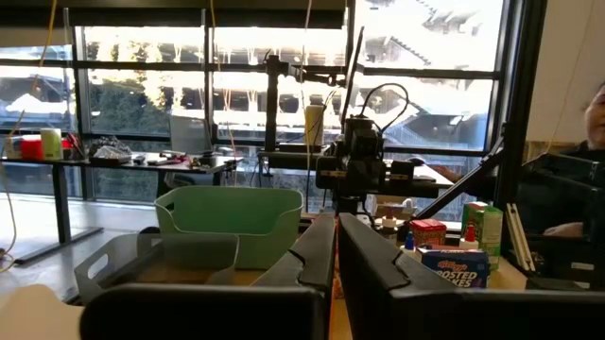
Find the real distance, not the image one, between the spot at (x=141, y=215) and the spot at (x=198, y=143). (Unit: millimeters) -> Approx. 1086 millimeters
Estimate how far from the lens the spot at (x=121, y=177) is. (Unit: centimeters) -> Approx. 351.8 centimeters
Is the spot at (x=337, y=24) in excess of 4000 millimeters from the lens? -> Nope
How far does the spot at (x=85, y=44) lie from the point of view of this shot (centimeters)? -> Approx. 340.3 centimeters
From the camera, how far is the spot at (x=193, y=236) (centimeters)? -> Approx. 51.9 centimeters
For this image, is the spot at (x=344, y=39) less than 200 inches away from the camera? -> Yep
